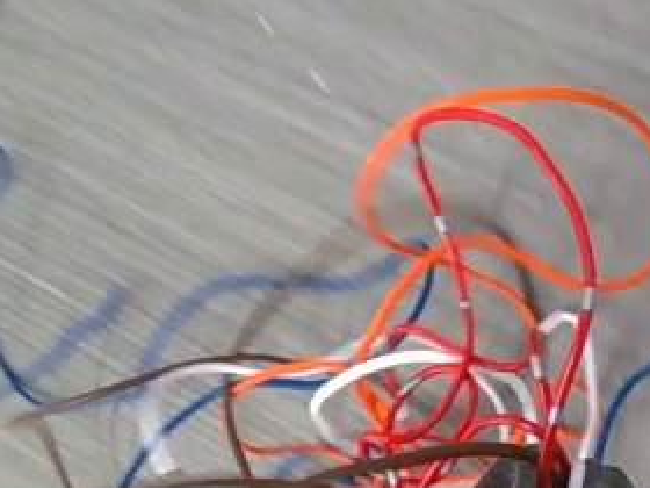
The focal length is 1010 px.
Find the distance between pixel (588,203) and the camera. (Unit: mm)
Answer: 218
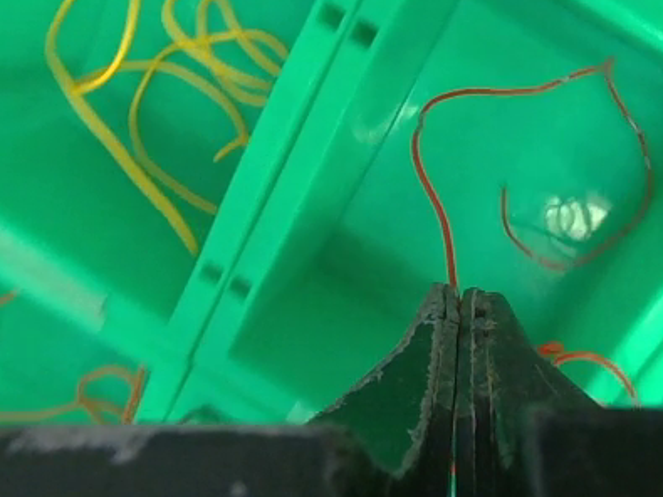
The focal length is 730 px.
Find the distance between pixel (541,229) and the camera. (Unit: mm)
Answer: 274
